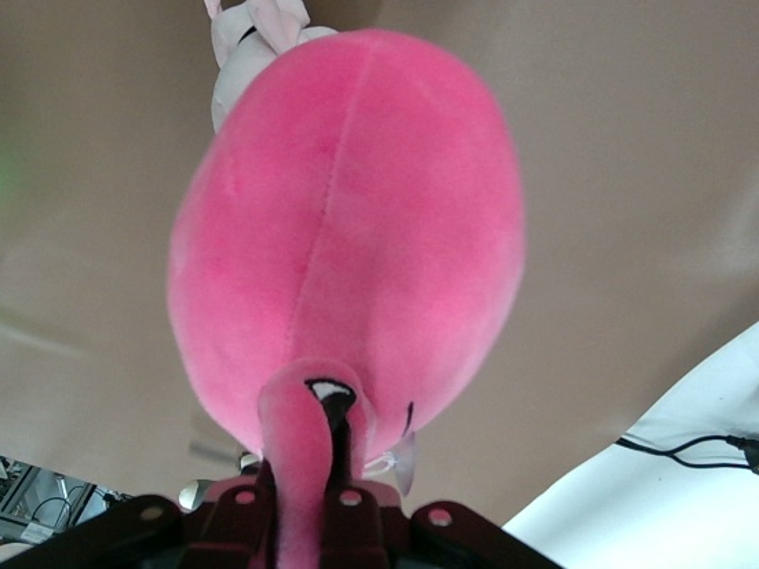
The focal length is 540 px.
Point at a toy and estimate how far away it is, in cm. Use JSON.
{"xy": [347, 252], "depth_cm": 16.4}
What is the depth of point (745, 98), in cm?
43.1
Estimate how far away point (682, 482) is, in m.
0.815
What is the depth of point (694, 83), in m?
0.430
